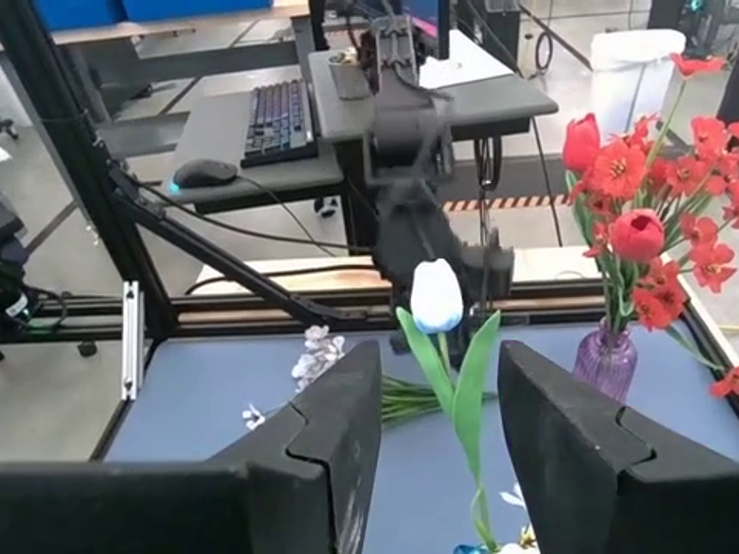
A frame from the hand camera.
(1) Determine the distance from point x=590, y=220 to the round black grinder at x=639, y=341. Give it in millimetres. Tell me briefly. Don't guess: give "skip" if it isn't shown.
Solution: skip
